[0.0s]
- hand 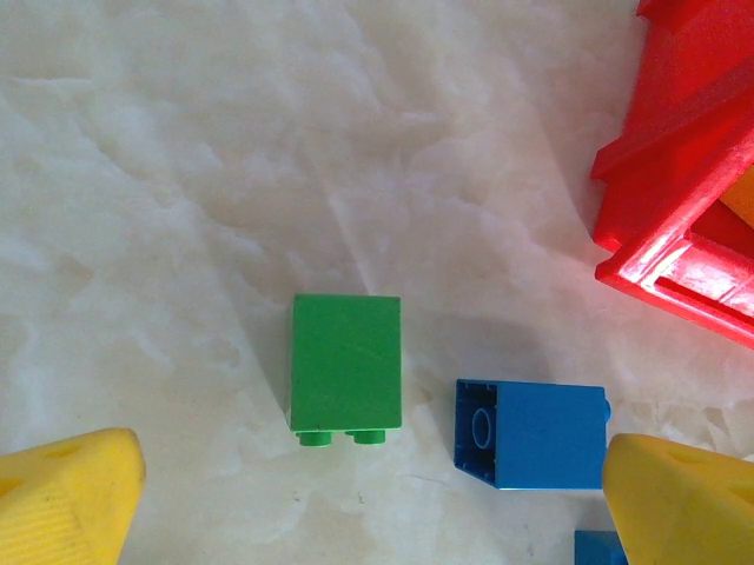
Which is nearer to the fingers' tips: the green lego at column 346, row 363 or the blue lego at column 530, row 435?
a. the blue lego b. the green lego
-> b
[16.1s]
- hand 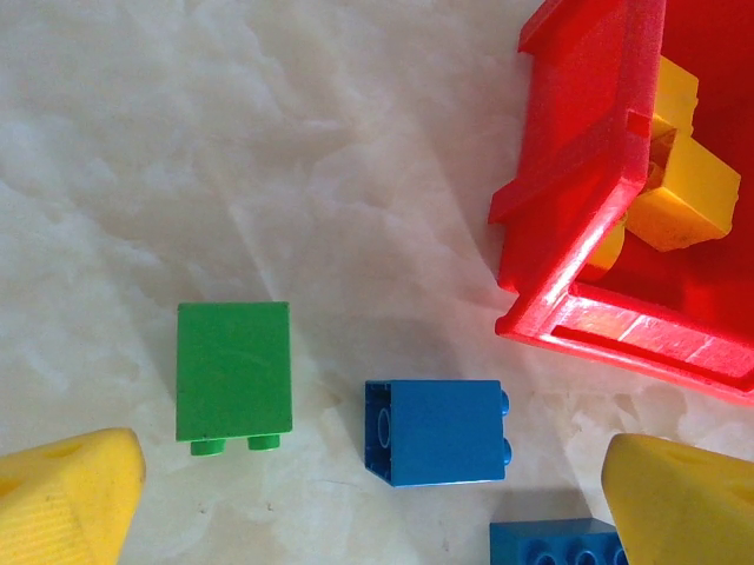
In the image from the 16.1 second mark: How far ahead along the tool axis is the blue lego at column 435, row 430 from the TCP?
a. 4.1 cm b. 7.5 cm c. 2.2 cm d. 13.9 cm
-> a
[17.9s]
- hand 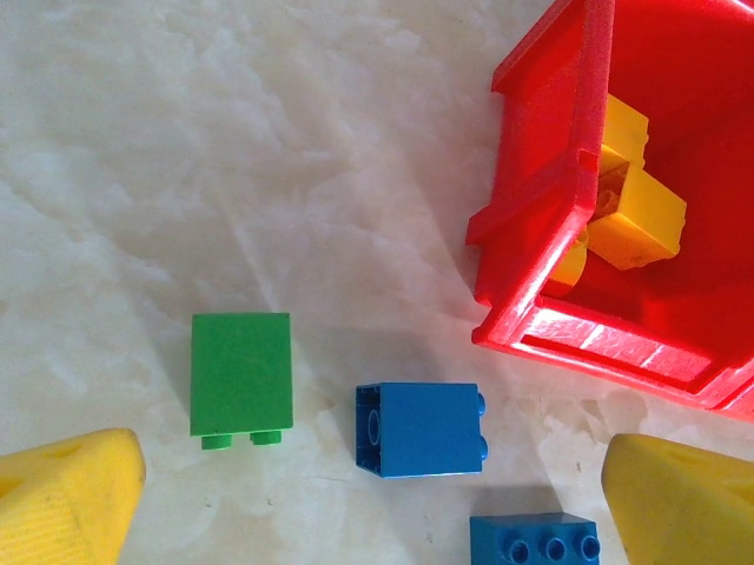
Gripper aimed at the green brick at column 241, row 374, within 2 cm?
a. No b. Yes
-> a
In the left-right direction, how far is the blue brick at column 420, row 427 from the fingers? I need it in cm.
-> right 1.7 cm
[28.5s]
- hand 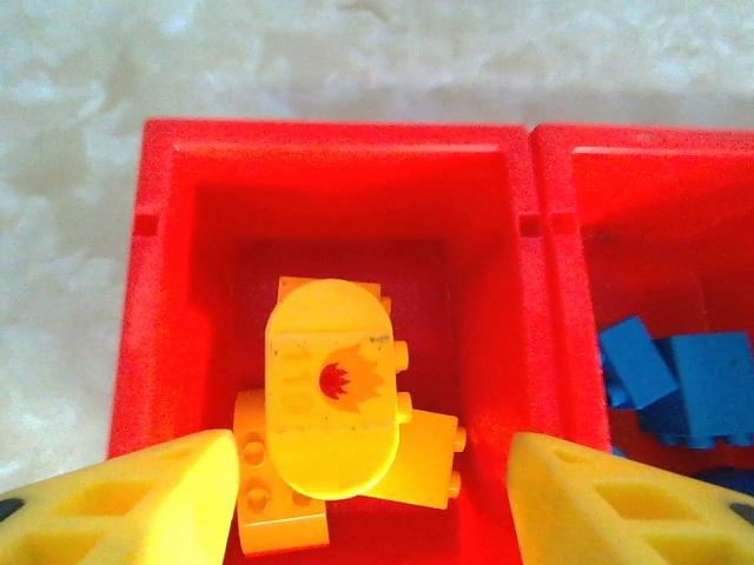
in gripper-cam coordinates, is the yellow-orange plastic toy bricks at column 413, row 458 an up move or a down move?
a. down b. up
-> a
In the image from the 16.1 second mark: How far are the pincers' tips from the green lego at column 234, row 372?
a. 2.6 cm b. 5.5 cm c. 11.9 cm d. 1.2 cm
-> b
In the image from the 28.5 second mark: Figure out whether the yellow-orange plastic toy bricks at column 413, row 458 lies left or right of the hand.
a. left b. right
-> b
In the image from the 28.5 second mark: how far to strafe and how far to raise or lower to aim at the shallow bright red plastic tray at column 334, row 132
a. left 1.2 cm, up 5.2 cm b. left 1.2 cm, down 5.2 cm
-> a
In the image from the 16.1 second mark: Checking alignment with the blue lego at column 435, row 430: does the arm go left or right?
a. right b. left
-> a
